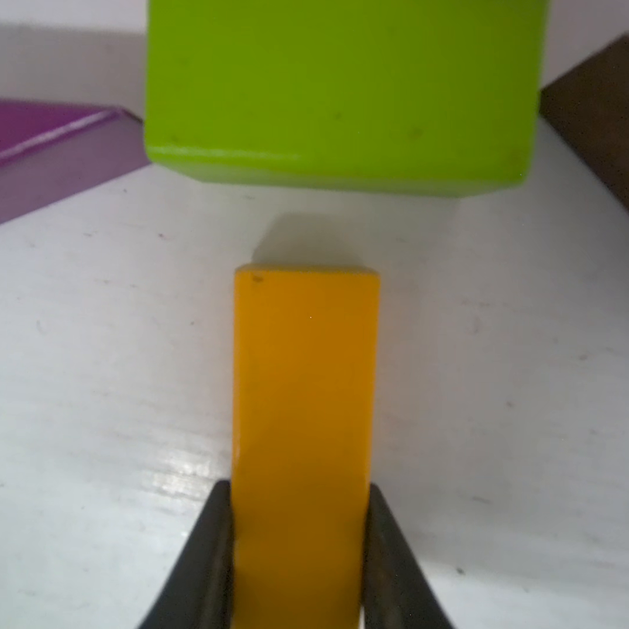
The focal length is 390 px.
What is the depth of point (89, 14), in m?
0.086
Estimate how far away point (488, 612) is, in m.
0.098
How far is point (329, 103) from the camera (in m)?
0.060
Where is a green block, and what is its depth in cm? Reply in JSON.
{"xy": [332, 72], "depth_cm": 6.0}
